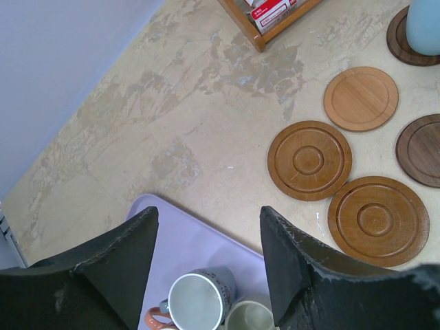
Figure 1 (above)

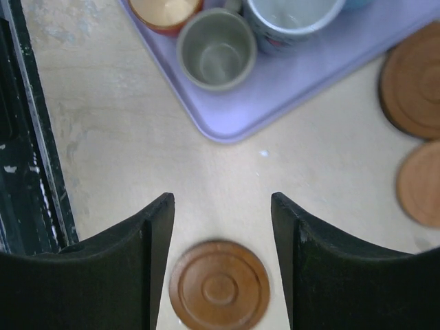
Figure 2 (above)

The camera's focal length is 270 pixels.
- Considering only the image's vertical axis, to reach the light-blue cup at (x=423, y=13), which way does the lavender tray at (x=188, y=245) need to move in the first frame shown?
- Up
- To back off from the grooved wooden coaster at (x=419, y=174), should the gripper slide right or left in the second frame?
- Left
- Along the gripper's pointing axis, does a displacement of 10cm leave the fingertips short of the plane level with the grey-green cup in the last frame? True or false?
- True
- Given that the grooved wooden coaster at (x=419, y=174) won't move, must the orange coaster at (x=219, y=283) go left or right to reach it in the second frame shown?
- Right
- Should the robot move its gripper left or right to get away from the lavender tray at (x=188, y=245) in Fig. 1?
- Right
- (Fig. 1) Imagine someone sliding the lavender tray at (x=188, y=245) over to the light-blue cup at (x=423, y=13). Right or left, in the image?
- Right
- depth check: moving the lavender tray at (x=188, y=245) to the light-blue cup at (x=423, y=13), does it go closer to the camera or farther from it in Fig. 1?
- Closer
